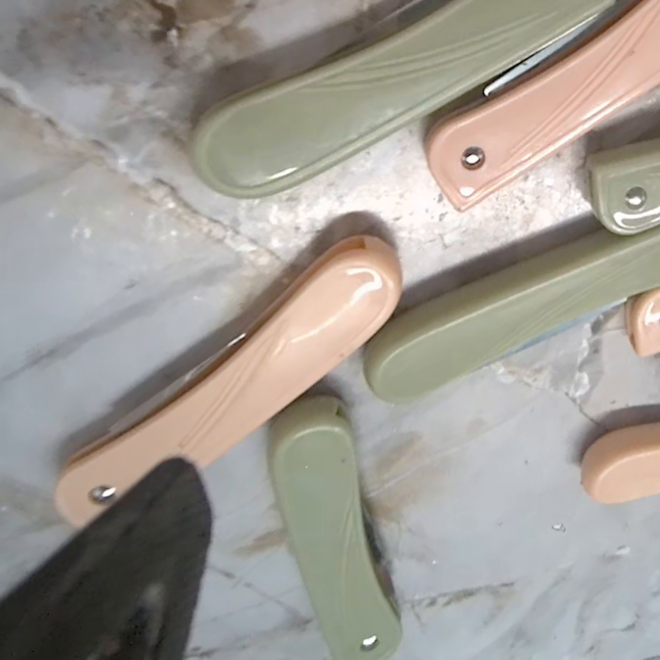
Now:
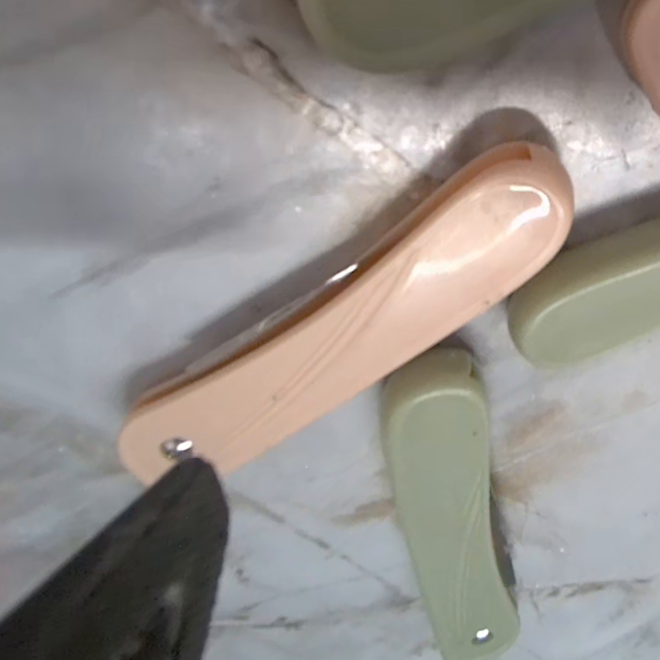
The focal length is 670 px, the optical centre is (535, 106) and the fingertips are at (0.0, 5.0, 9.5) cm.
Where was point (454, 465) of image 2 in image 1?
[329, 490]
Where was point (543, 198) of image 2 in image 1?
[375, 275]
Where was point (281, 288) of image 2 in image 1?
[185, 359]
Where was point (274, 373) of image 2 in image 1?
[180, 424]
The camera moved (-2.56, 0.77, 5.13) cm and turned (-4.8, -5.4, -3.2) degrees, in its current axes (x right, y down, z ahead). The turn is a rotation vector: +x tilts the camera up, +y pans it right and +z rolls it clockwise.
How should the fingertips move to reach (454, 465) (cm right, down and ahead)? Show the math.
Match in image 1: (329, 490)
Lens distortion: small
Without the rotation = (329, 490) rotated by (4.8, 5.4, 3.2) degrees = (385, 401)
Shift in x = 385 − 454 = -69 px
Pixels from centre = 385 − 535 = -150 px
Depth = (focal length × move right − pixels from centre × move ahead) ÷ shift = (670 × (-2.56) − (-150) × 5.13) ÷ (-69) = (-1715.2 − (-769.5)) ÷ (-69) = -945.7 ÷ (-69) = 13.7 cm
Right of the camera ≈ -1.7 cm
Down from the camera ≈ 6.8 cm
From the fingertips = (right, down, depth) − fingertips = (-1.7, 6.8, 13.7) − (0.0, 5.0, 9.5) = (-1.7, 1.8, 4.2) cm
Is that point where the fingertips would close? no
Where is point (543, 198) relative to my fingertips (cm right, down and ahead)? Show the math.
Match in image 1: (375, 275)
Lens distortion: small
Without the rotation = (375, 275) rotated by (4.8, 5.4, 3.2) degrees = (435, 207)
Shift in x = 435 − 543 = -108 px
Pixels from centre = 435 − 535 = -100 px
Depth = (focal length × move right − pixels from centre × move ahead) ÷ shift = (670 × (-2.56) − (-100) × 5.13) ÷ (-108) = (-1715.2 − (-513)) ÷ (-108) = -1202.2 ÷ (-108) = 11.1 cm
Right of the camera = (x − centre x) × depth ÷ focal length = (543 − 535) × 11.1 ÷ 670 = 0.1 cm
Down from the camera = (y − centre y) × depth ÷ focal length = (198 − 106) × 11.1 ÷ 670 = 1.5 cm
From the fingertips = (right, down, depth) − fingertips = (0.1, 1.5, 11.1) − (0.0, 5.0, 9.5) = (0.1, -3.5, 1.6) cm
Is that point where the fingertips would close? no
